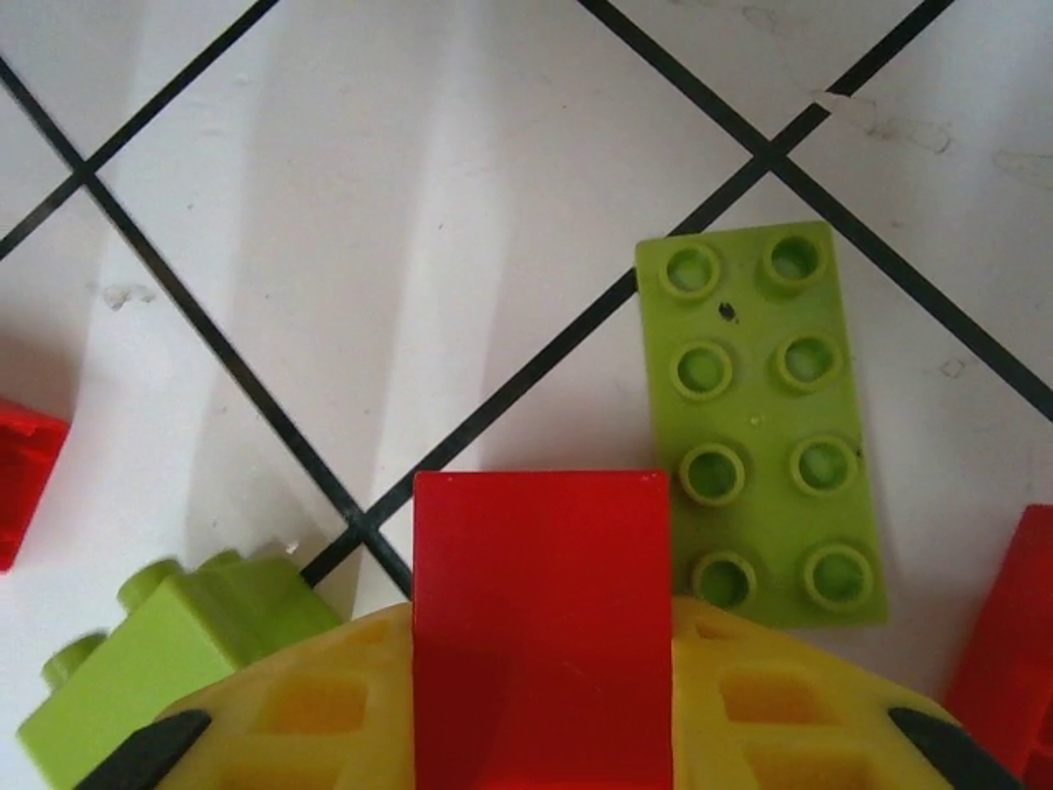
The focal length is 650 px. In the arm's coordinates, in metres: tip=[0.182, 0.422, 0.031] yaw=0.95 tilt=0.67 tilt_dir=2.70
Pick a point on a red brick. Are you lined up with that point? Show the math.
Red brick: pixel (542, 611)
Where the gripper would land, going straight down: (540, 641)
Error right in the image ~ 0.003 m
Error up in the image ~ 0.006 m
Image right, in the arm's axes = (cos(yaw), sin(yaw)) = (cos(0.95), sin(0.95)) = (0.582, 0.813)
Image up, in the arm's axes = (-sin(yaw), cos(yaw)) = (-0.813, 0.582)
Move = error right * image right + error up * image up = 0.003 * (0.582, 0.813) + 0.006 * (-0.813, 0.582) = (-0.003, 0.006) m
Target = tip + move = (0.182, 0.422) + (-0.003, 0.006) = (0.179, 0.428) m
Distance to move = sqrt((-0.003)**2 + 0.006**2) = 0.007 m
Lined up (within 0.02 m)? 0.007 < 0.02, so yes
